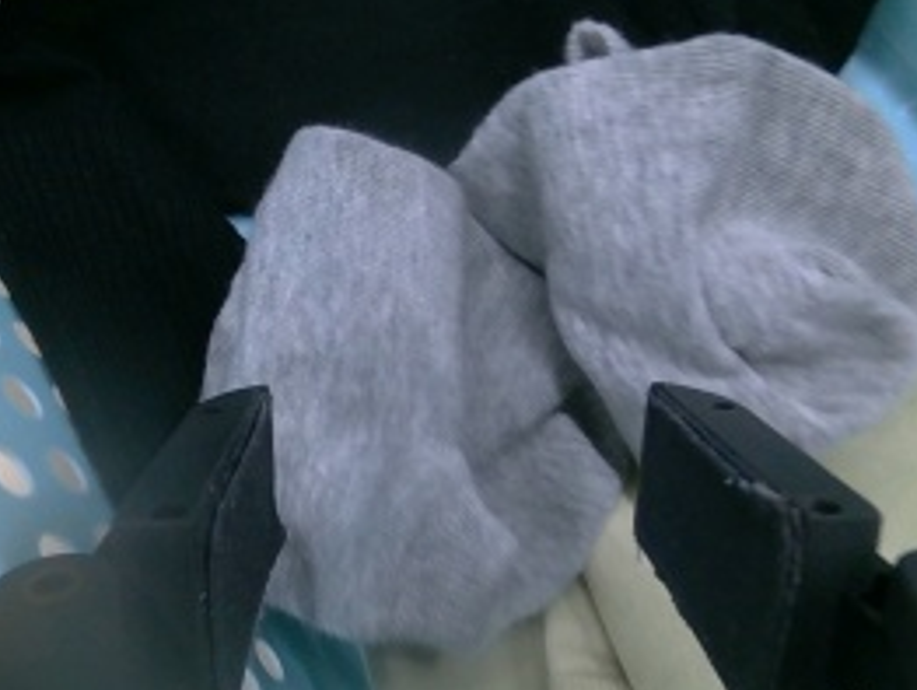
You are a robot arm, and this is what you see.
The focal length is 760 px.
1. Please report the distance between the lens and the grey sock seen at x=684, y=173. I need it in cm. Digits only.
12.2
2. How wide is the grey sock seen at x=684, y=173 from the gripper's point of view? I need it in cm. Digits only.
6.4
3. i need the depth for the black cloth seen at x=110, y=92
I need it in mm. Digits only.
173
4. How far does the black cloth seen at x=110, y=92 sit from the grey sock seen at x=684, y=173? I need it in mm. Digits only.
127
